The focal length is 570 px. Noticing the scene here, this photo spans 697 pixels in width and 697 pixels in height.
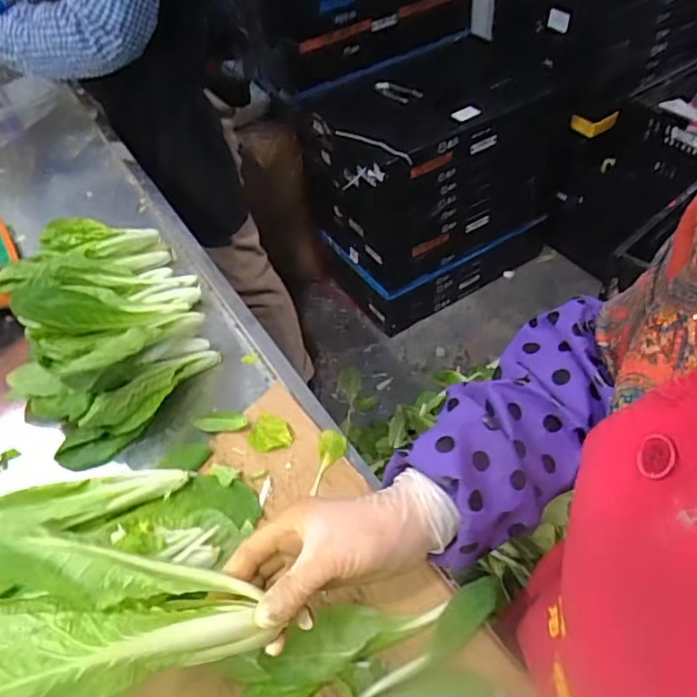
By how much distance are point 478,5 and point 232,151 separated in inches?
34.02

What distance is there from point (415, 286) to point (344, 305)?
247 mm

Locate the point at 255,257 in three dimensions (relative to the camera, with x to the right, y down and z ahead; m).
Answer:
(-0.198, -0.194, 1.224)

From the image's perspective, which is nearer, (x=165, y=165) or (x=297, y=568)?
(x=297, y=568)

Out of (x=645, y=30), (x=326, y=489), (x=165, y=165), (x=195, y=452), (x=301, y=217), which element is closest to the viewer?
(x=326, y=489)

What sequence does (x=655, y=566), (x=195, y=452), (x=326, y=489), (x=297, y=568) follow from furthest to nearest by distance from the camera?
1. (x=195, y=452)
2. (x=326, y=489)
3. (x=297, y=568)
4. (x=655, y=566)

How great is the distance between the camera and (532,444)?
38.7 centimetres

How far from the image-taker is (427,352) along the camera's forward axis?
5.218 feet

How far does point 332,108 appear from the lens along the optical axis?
1443 mm

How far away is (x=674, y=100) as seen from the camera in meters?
1.442

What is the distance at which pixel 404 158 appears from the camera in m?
1.238

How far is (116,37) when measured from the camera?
812 millimetres

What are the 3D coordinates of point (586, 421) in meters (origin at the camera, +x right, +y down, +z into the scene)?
(0.152, 0.047, 0.367)

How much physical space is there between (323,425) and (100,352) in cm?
21.5

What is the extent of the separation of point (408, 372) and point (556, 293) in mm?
573

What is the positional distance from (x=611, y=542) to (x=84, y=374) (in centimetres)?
43.1

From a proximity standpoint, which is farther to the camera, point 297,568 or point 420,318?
point 420,318

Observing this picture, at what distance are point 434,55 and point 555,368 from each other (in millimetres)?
1345

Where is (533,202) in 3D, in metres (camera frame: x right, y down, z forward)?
(0.504, -0.399, 1.563)

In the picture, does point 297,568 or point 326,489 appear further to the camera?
point 326,489

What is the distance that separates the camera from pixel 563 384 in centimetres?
39.1

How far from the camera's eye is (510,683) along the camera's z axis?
40.0 cm

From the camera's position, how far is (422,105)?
139.1cm
